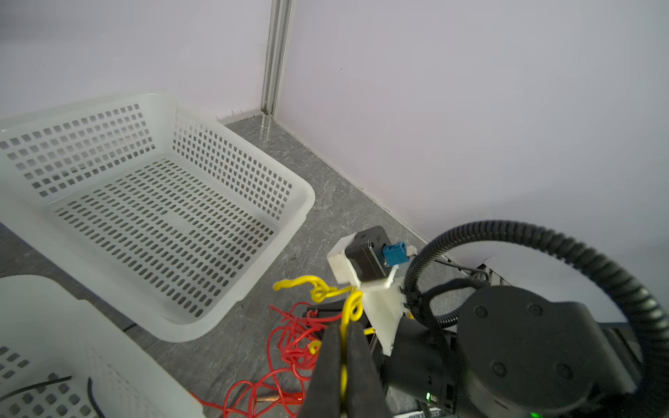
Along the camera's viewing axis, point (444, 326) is 0.192 m out.
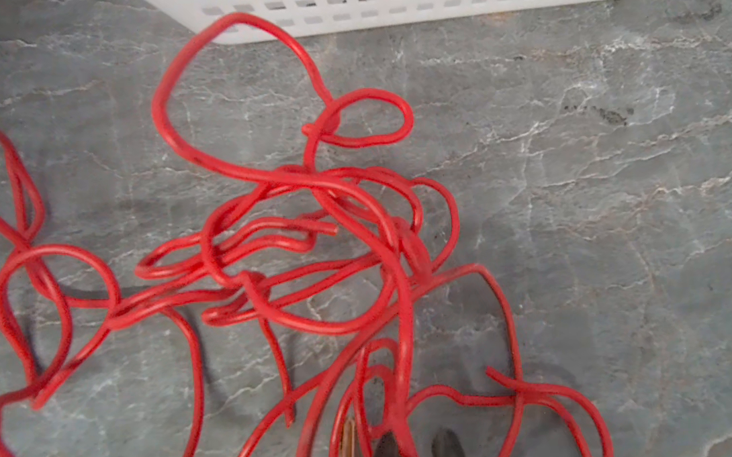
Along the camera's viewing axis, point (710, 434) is 0.140 m out.
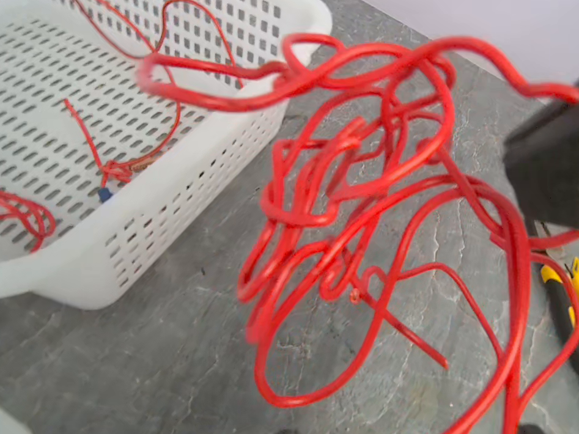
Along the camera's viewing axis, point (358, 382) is 0.255 m out.
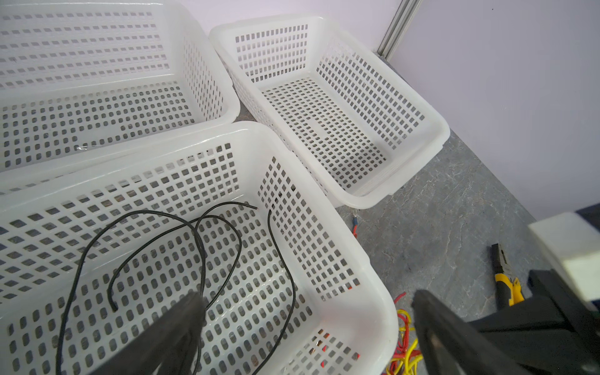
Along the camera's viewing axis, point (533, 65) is 0.430 m out.
